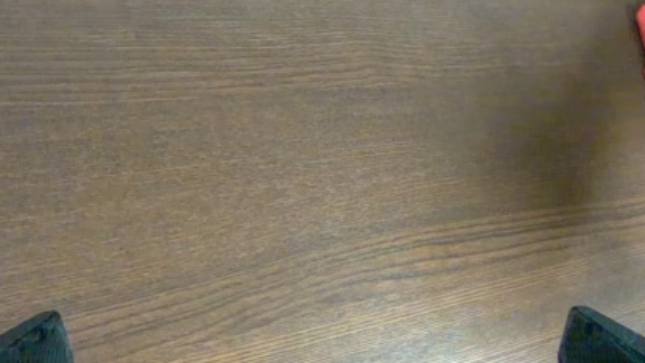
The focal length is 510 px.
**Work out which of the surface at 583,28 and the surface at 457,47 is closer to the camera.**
the surface at 457,47

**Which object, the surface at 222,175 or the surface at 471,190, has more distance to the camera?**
the surface at 471,190

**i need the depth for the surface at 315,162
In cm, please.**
approx. 38.7 cm

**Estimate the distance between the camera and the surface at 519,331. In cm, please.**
approx. 40.0 cm

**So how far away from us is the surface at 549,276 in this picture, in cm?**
approx. 42.8 cm

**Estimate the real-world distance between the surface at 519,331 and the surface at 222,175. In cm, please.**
approx. 25.9 cm

